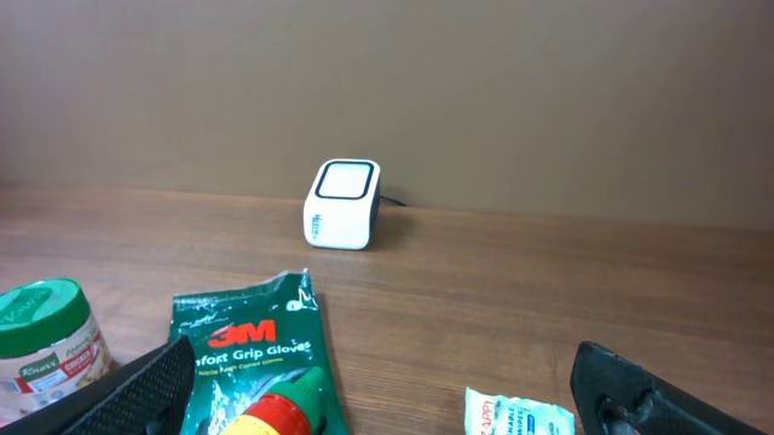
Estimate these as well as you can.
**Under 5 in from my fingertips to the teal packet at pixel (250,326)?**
No

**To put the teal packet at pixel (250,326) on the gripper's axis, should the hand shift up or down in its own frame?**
Down

